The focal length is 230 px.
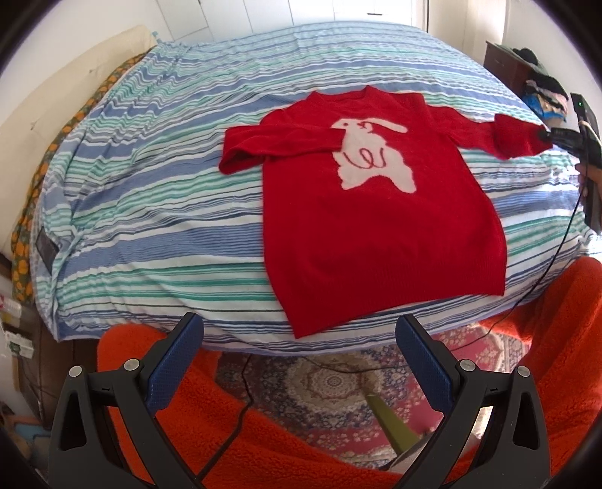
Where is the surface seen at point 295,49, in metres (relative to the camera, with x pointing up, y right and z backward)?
(0.836, -0.012, -0.708)

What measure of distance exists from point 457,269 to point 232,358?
69.5 centimetres

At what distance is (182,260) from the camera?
0.30m

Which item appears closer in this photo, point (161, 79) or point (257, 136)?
point (257, 136)

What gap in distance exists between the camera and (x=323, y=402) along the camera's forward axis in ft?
1.89

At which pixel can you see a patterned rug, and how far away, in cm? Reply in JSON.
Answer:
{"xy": [331, 380], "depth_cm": 60.6}

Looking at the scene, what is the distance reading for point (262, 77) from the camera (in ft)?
1.91

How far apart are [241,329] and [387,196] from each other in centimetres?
25.5

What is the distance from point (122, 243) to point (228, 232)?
0.792ft

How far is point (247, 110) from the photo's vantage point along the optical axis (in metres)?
0.48

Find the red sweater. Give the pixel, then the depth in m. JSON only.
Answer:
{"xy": [380, 233], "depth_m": 0.269}

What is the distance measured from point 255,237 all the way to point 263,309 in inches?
3.76

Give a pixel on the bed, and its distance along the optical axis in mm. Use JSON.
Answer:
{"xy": [150, 196], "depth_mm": 399}

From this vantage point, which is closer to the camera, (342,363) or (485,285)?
(485,285)

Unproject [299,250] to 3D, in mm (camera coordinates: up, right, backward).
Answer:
(-3, 1, -279)

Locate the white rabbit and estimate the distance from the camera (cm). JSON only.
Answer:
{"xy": [373, 158], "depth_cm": 33.4}

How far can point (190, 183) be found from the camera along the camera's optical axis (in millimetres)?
392

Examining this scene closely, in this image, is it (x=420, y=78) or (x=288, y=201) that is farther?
(x=420, y=78)

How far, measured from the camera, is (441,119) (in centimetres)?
36.5

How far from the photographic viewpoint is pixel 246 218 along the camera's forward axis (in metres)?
0.32

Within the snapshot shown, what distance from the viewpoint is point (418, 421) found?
489 millimetres
